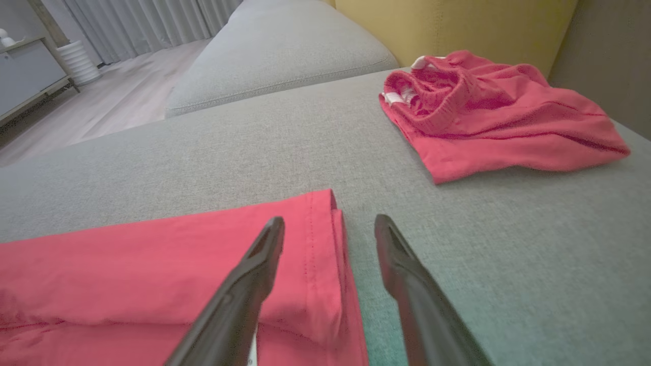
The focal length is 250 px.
Prompt: Which one is farther, camera-wise: the garment located at column 152, row 258 or the spot at pixel column 208, row 201? Reply in plain English.
Response: That would be the spot at pixel column 208, row 201.

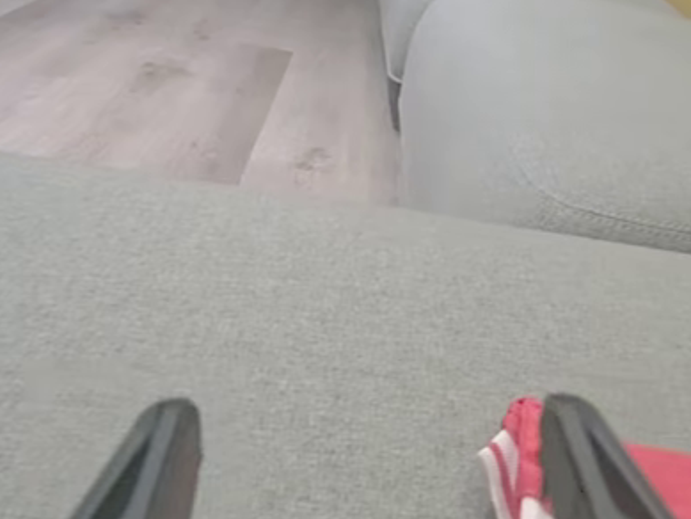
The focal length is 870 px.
Prompt: Which one is farther, camera-wise: the spot at pixel column 478, row 15 or the spot at pixel column 190, row 16? Reply in plain English.
Response: That would be the spot at pixel column 190, row 16.

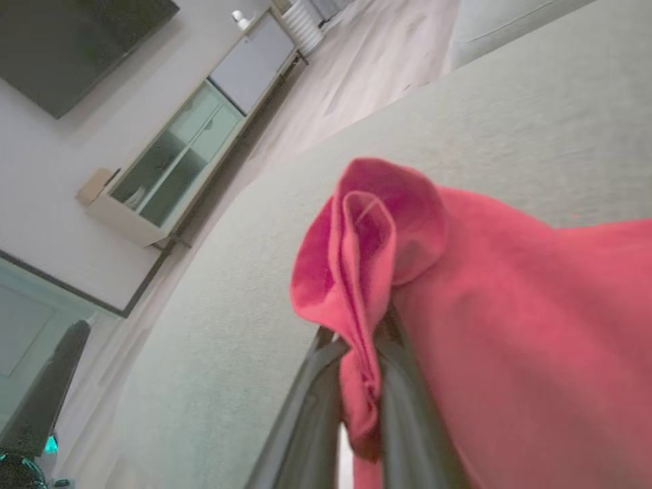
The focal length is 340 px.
Prompt: Which one is farther, camera-wise: the spot at pixel column 330, row 53 or the spot at pixel column 44, row 162? Reply in plain English.
Response: That would be the spot at pixel column 330, row 53.

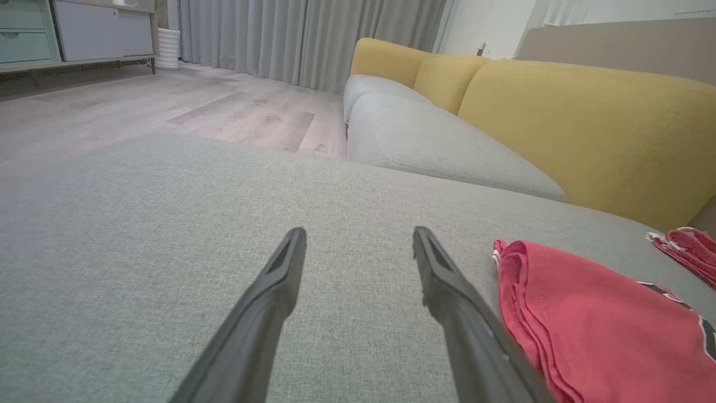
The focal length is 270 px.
Prompt: Which one is farther, camera-wise: the spot at pixel column 411, row 135 or the folded garment located at column 588, row 319? Reply in plain English.
Response: That would be the spot at pixel column 411, row 135.

